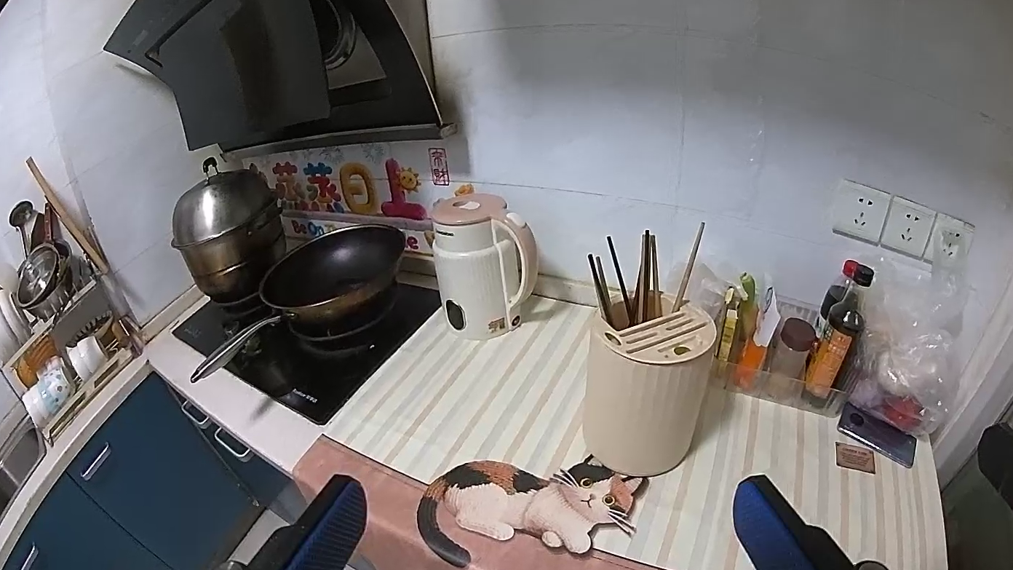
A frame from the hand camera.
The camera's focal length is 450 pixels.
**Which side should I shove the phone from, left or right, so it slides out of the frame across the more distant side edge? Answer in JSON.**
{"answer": "right"}

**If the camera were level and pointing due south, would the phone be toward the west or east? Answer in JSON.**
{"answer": "west"}

